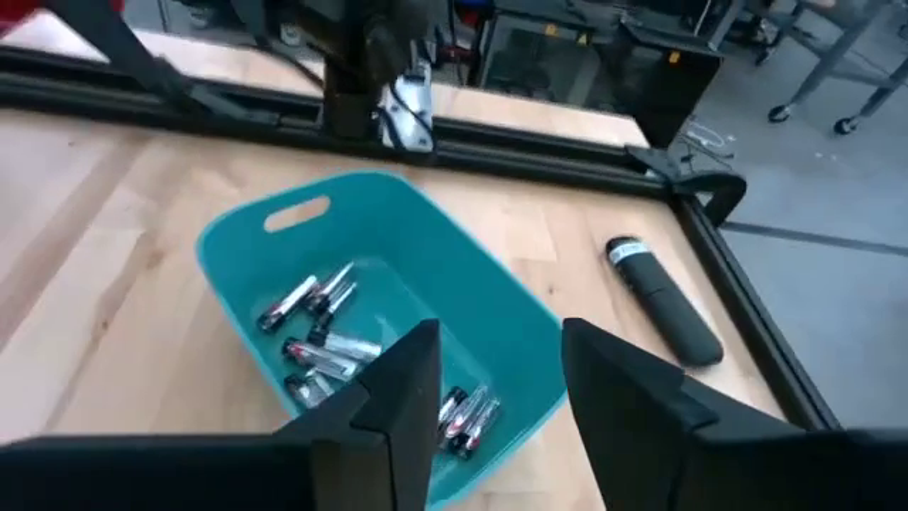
[request] Where is the teal bin near 427,274 left-right relative to the gripper fingers, and how far? In cm, please. Use a full sentence.
[reply] Measured sideways from the fingers, the position of the teal bin near 427,274 is 3.2 centimetres left.
[request] Need the left-right offset of the battery near 273,318 wrt the fingertips. In cm, please. Use a full sentence.
[reply] The lateral offset of the battery near 273,318 from the gripper fingertips is 13.3 centimetres left.
[request] How far should I advance the hand so its fingertips are level with the battery near 273,318? In cm, please. Use a full sentence.
[reply] Projected onto the approach axis, the distance from the fingertips to the battery near 273,318 comes to 17.3 centimetres.
